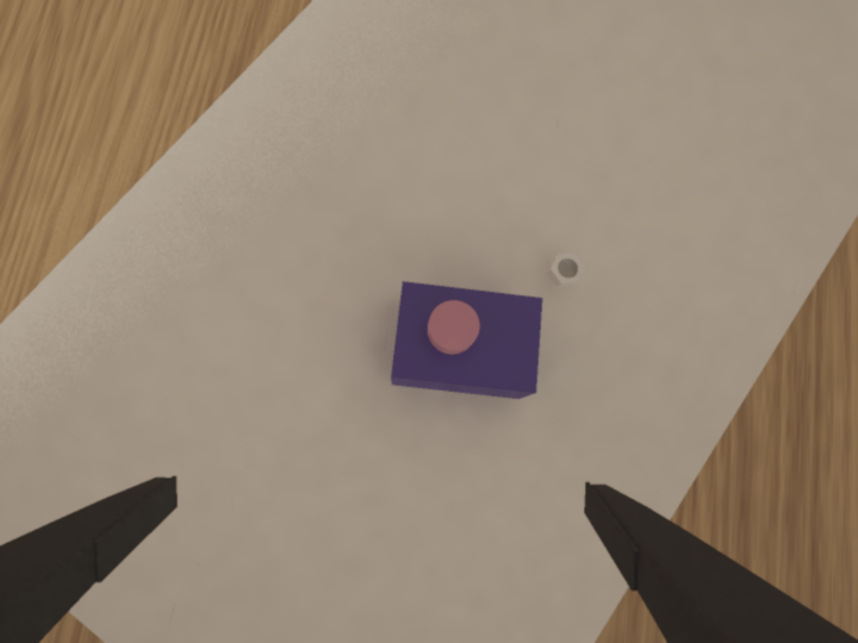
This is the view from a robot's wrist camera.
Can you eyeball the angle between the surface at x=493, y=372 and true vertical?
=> 90°
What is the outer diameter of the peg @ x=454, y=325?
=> 22 mm
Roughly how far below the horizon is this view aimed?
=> 78°
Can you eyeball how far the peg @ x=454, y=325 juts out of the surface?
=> 11 mm
